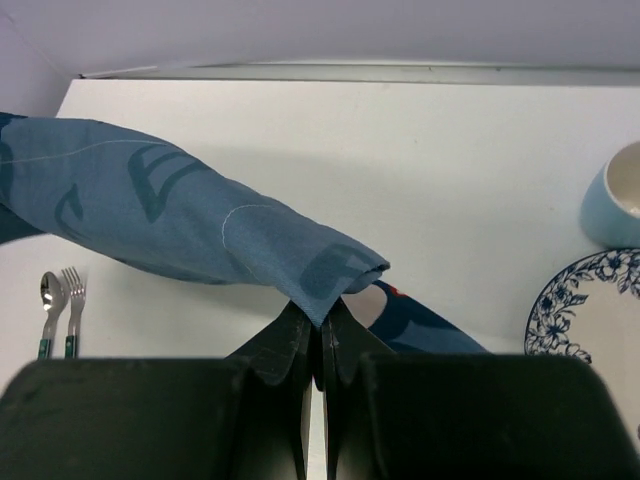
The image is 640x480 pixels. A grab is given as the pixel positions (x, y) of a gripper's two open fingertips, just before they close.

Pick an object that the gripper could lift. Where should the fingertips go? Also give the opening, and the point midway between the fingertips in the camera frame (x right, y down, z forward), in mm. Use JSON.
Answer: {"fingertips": [[37, 303], [76, 279]], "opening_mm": 72, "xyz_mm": [-389, 79, 584]}

